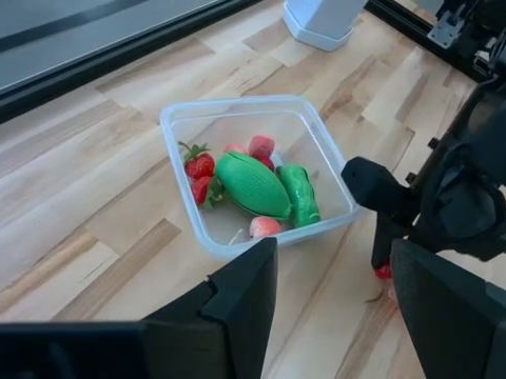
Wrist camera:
fingertip-to-red strawberry @ (x=199, y=162) distance (inches): 11.1
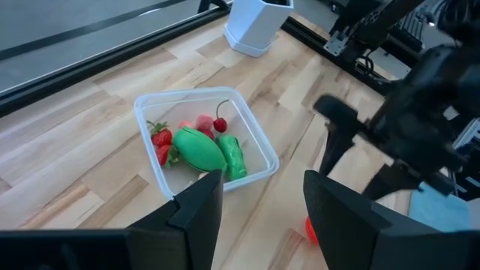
fingertip-to-pink ball @ (x=204, y=124) distance (inches): 12.0
